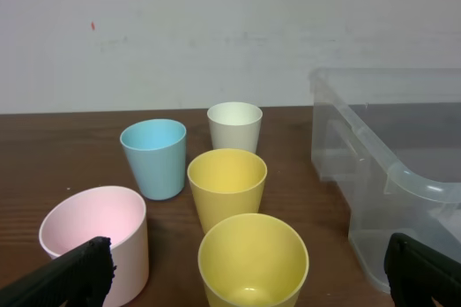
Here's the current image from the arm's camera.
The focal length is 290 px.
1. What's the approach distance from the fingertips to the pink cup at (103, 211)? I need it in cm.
13.6
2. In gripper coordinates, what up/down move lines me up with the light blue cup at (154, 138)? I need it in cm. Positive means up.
-7.7
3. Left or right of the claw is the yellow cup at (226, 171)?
left
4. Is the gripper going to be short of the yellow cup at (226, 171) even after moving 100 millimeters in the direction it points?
yes
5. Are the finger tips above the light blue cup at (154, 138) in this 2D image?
no
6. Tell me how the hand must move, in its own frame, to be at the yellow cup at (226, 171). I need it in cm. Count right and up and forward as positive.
[-1.8, -9.0, 20.3]
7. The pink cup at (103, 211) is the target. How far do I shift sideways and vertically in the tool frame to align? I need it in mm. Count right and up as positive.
[-126, -92]
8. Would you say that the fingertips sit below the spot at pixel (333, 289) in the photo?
no
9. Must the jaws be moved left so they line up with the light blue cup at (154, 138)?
yes
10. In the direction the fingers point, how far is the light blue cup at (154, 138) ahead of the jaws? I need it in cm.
26.2
